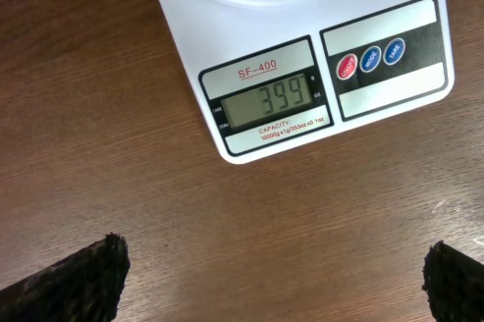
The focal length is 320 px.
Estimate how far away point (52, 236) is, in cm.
22.4
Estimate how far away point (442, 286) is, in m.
0.09
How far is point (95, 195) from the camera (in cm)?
21.9
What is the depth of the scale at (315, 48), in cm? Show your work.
Physical size ~ 15.9 cm
Edges: (184, 66), (453, 66)
Size in pixels = 453 - 184 = 269 px
Distance = focal length * physical size / size in pixels = 320 * 15.9 / 269 = 18.9 cm
